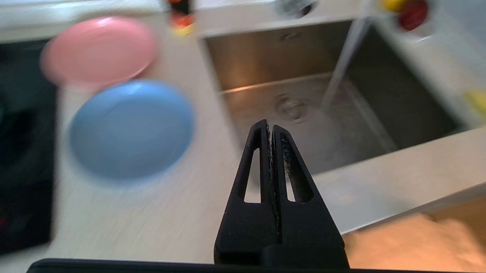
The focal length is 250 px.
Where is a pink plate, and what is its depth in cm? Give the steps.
Location: (100, 49)
Edges: (42, 71), (153, 35)
Span in pixels = √((153 − 42)² + (71 − 35)²) = 117 px
True span ≈ 22.5 cm
Distance from the camera = focal length × true span ÷ span in pixels = 250 × 22.5 ÷ 117 = 48.1 cm
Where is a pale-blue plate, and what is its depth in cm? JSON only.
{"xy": [131, 127], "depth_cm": 43.8}
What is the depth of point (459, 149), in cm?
47.1
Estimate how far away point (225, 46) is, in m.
0.616
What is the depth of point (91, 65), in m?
0.493
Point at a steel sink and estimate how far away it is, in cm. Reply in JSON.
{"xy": [398, 95], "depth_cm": 65.4}
